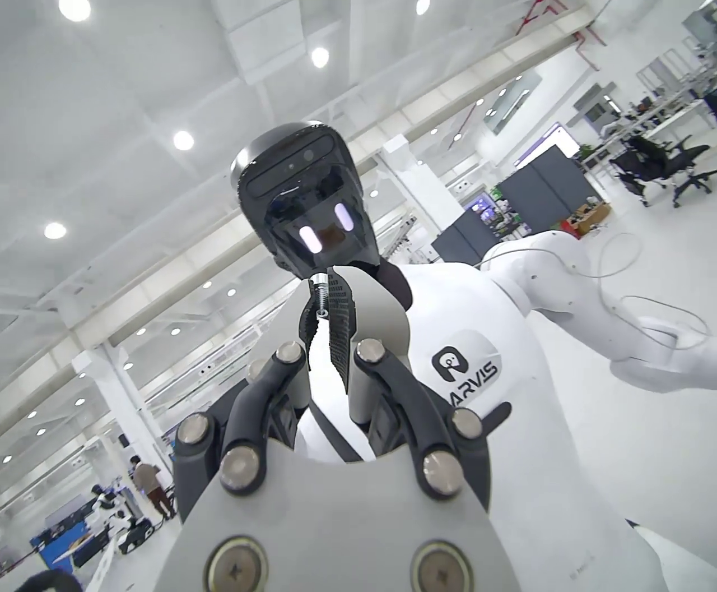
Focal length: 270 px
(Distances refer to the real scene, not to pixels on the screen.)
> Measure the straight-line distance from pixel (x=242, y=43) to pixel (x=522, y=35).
About 4.67 meters, straight-line.
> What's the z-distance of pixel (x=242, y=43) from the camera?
Depth: 2.66 meters.
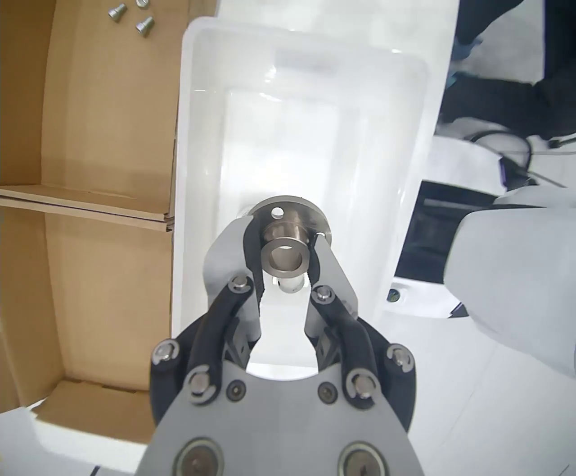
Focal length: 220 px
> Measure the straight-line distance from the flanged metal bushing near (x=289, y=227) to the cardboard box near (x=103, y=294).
About 0.32 meters, straight-line.
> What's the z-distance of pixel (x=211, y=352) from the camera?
Depth: 0.07 meters.
